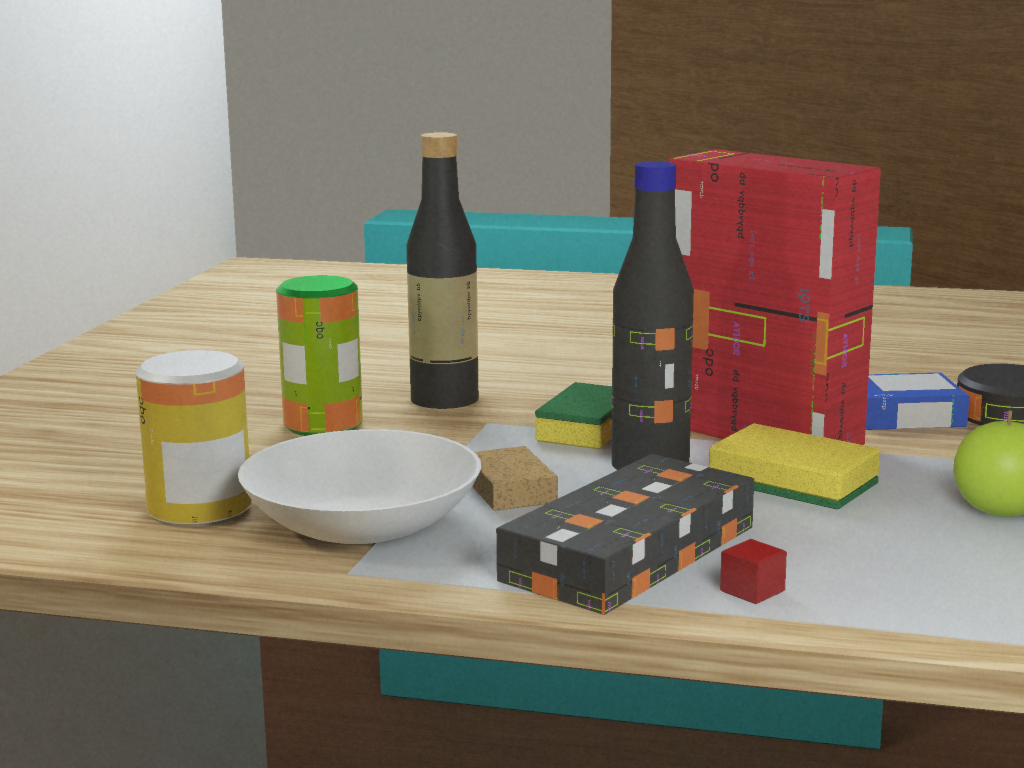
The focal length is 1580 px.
What depth does the camera see the box seen at (778, 290) at? [cm] Just the number. 120.0
Taking depth into account, what's the distance between the bottle seen at (442, 286) and the can seen at (193, 437)? [cm] Just the number. 31.9
So how far away from us is the bottle seen at (442, 286) in this picture? [cm] Just the number. 132.5
Tell me which of the spot at pixel (194, 705) and the can seen at (193, 437) is more distant from the lens. spot at pixel (194, 705)
Using depth, how far is the spot at pixel (963, 512) from the box seen at (778, 290)? [cm] Just the number. 21.8
What distance separates the spot at pixel (768, 463) from the camera? [cm] Just the number. 114.1
What distance is the spot at pixel (335, 342) from the camera at? [cm] Just the number. 126.4
Now find how far the spot at pixel (768, 463) is from the spot at pixel (335, 342). [cm] Just the number. 36.1
